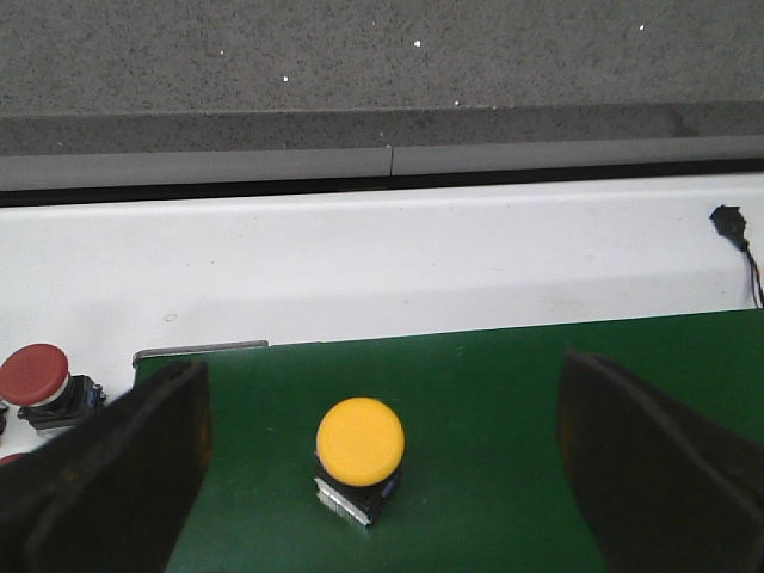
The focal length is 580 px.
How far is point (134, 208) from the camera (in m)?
0.50
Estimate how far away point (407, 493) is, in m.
0.31
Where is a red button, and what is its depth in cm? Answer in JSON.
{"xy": [32, 373], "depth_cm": 33.3}
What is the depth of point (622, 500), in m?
0.09
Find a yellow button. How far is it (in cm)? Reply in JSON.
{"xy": [359, 438], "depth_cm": 25.8}
